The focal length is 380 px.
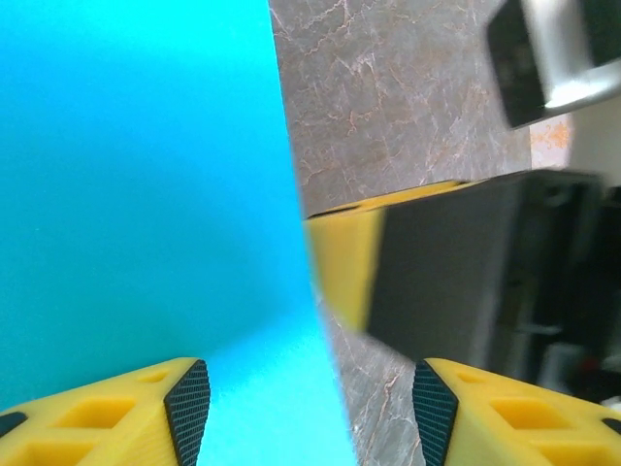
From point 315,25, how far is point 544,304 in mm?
155

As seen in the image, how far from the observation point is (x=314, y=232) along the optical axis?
4.74 inches

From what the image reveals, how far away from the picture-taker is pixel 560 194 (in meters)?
0.09

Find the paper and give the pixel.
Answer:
(136, 194)

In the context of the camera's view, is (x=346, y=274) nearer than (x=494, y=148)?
Yes

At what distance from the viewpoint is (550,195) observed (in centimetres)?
9.4

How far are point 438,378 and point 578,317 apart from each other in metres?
0.04

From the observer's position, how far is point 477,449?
62mm

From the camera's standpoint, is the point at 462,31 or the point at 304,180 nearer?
the point at 304,180

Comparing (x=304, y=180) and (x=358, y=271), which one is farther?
(x=304, y=180)

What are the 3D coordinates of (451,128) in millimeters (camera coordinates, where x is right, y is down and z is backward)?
(114, -82, -297)

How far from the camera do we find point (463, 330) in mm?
100

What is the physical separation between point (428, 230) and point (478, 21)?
0.33m

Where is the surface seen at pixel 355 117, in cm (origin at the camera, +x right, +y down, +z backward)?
(2.7, -6.2, -20.5)

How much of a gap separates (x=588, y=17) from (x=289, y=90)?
107 mm

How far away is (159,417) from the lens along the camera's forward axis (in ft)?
0.22

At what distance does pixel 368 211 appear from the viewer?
4.04 inches

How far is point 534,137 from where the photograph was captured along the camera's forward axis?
0.53 m
